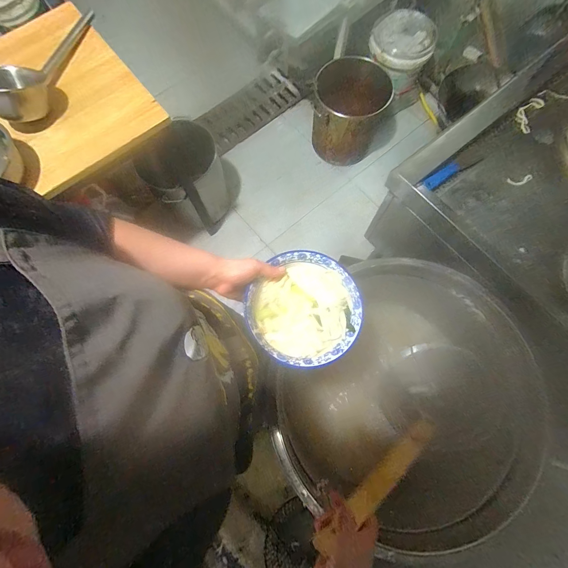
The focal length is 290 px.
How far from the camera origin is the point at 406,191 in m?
0.77

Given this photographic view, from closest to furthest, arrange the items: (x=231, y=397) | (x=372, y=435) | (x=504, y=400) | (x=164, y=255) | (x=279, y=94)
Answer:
(x=231, y=397) < (x=164, y=255) < (x=504, y=400) < (x=372, y=435) < (x=279, y=94)

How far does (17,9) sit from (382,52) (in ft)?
5.92

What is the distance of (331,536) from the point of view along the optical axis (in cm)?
41.9

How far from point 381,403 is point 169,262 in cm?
61.4

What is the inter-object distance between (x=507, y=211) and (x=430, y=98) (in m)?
1.41

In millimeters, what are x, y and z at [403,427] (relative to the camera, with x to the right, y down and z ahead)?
(281, 338, 691)

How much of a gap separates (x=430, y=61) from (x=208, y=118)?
1244 mm

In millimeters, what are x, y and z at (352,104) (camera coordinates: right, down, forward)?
(350, -922, 1511)

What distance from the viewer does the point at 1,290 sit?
174 millimetres

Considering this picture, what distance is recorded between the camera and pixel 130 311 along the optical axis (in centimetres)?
22.2

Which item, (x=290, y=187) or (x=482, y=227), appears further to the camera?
(x=290, y=187)

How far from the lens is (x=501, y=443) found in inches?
23.05

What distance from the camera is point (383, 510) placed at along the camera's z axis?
0.60 metres

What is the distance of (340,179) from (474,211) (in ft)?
3.14

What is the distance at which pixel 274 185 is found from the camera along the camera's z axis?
1.61m

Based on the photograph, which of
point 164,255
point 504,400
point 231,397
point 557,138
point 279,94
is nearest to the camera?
point 231,397

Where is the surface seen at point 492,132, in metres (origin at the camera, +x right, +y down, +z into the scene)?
(0.564, -0.408, 0.792)

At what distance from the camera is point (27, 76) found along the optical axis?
0.79 m

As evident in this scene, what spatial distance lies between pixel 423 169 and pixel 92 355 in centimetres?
80.2

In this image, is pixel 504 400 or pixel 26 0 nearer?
pixel 504 400

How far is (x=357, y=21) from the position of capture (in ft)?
4.52

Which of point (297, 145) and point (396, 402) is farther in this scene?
point (297, 145)
